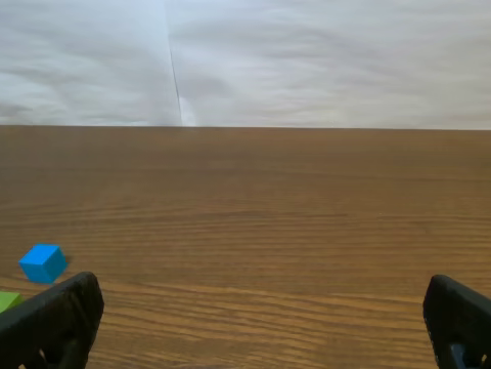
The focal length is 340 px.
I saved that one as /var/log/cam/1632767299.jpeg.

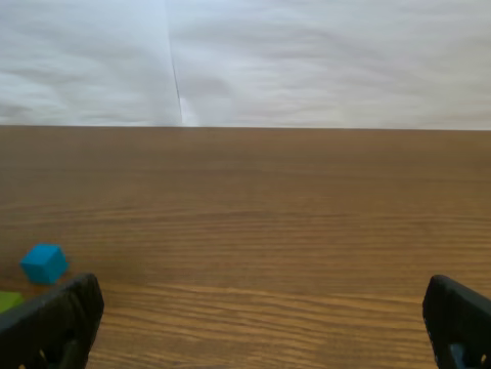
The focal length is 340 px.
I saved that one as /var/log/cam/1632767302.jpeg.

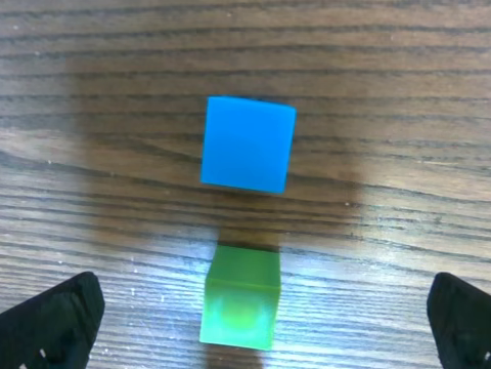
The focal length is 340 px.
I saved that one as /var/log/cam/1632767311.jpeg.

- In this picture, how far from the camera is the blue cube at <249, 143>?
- 101 millimeters
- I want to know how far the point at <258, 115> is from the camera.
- 99 millimeters
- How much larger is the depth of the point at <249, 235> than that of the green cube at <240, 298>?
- 22 millimeters
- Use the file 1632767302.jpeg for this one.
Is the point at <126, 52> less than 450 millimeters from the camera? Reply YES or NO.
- NO
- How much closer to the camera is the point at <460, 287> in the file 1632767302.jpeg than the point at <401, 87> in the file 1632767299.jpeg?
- 471 millimeters
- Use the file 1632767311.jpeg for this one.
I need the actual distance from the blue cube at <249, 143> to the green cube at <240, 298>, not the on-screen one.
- 52 millimeters
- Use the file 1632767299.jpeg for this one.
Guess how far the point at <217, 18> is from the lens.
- 546 millimeters
